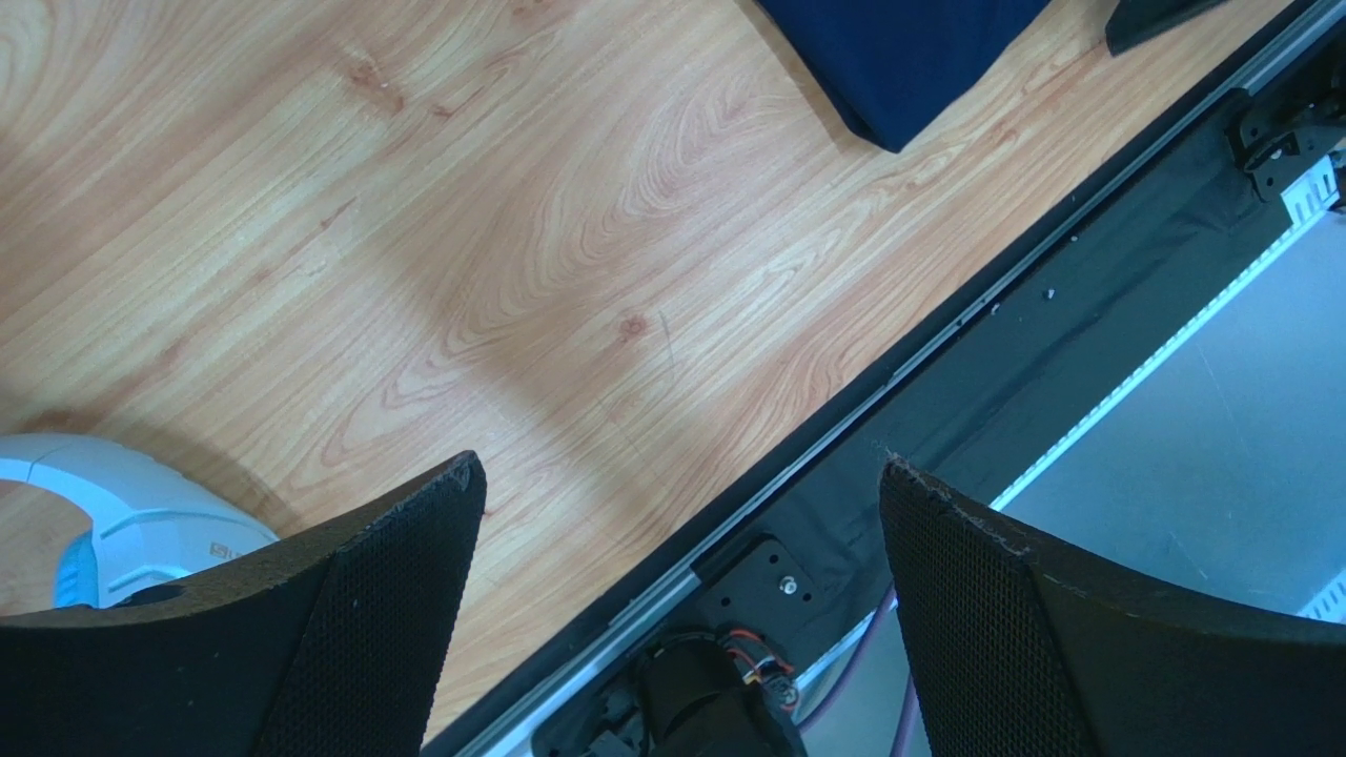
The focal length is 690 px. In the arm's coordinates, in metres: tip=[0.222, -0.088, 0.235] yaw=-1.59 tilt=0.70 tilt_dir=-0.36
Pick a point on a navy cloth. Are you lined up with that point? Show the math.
Navy cloth: pixel (899, 54)
Going straight down, the gripper lands at: (566, 326)
Gap right in the image ≈ 0.183 m
Gap up in the image ≈ 0.148 m
Image right, in the arm's axes = (cos(yaw), sin(yaw)) = (cos(-1.59), sin(-1.59)) = (-0.019, -1.000)
Image up, in the arm's axes = (-sin(yaw), cos(yaw)) = (1.000, -0.019)
Move = gap right × image right + gap up × image up = 0.183 × (-0.019, -1.000) + 0.148 × (1.000, -0.019) = (0.145, -0.186) m
Target = tip + move = (0.222, -0.088) + (0.145, -0.186) = (0.367, -0.274) m
Distance to move = √(0.145² + (-0.186)²) = 0.236 m
Lined up (within 0.02 m)? 0.236 ≥ 0.02, so no
